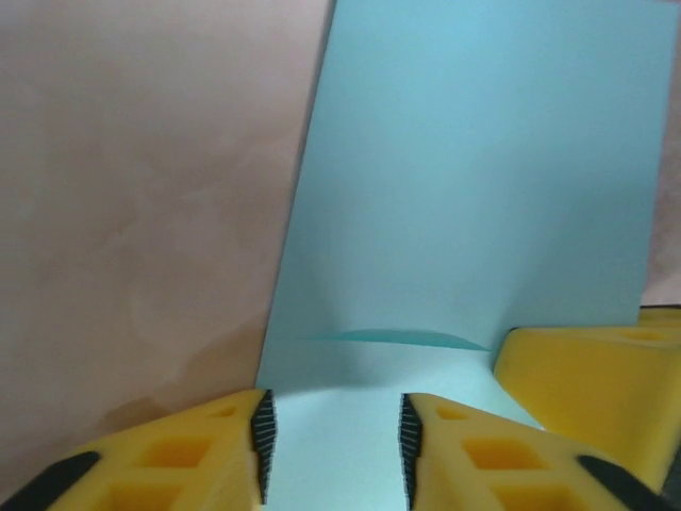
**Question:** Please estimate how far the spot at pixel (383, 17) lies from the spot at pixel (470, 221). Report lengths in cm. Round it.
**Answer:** Measured in 3D, the distance from the spot at pixel (383, 17) to the spot at pixel (470, 221) is 5 centimeters.

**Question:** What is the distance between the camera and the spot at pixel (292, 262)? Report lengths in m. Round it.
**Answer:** Measured from the camera, the spot at pixel (292, 262) is 0.09 meters away.

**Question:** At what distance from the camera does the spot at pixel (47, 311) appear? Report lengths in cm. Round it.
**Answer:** The depth of the spot at pixel (47, 311) is 7 centimeters.

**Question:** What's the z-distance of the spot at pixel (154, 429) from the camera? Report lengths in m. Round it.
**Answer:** From where the picture was taken, the spot at pixel (154, 429) is about 0.07 meters away.

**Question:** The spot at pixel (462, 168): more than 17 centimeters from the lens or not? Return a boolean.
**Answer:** false

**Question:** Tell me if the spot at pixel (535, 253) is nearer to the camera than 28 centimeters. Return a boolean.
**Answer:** true

